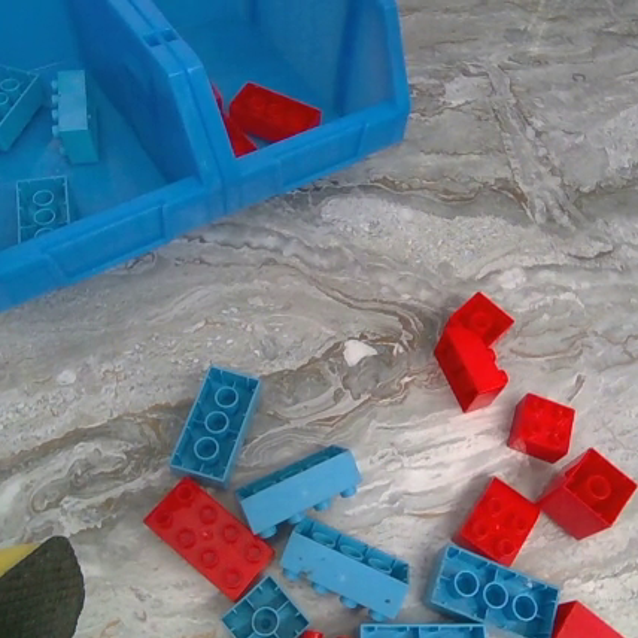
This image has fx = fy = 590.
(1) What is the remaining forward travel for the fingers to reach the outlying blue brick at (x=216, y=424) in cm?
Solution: 21.7 cm
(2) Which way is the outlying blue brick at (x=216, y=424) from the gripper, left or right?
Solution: Left
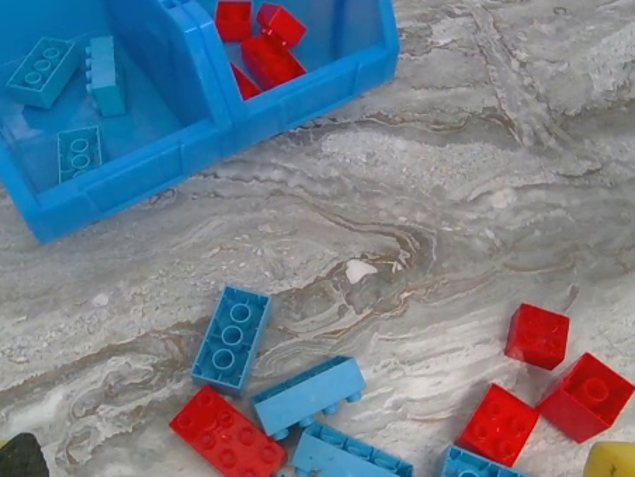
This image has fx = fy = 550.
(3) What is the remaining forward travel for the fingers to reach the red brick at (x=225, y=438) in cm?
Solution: 16.9 cm
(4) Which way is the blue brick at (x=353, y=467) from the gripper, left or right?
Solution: Right
